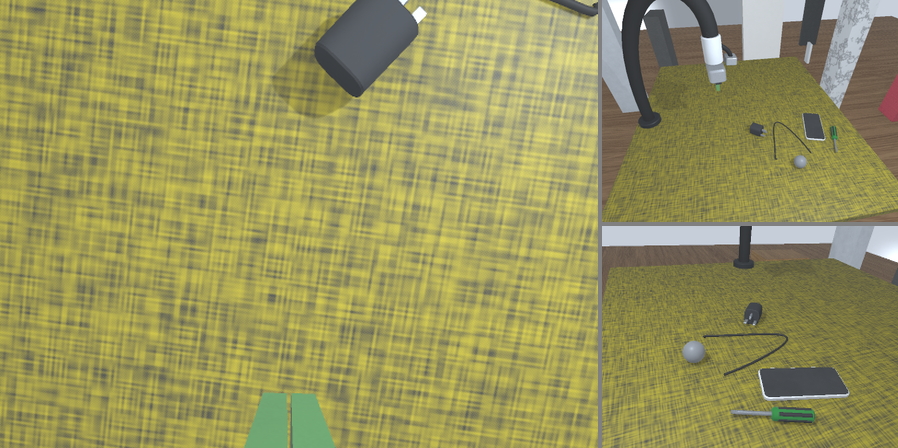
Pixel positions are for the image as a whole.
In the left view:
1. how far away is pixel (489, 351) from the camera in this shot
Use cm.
~31.2 cm
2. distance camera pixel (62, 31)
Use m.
~0.290 m
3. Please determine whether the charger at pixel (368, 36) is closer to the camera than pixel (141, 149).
yep
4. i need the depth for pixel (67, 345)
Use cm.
~30.9 cm
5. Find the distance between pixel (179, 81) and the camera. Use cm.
~29.3 cm
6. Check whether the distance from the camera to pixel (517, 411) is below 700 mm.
yep
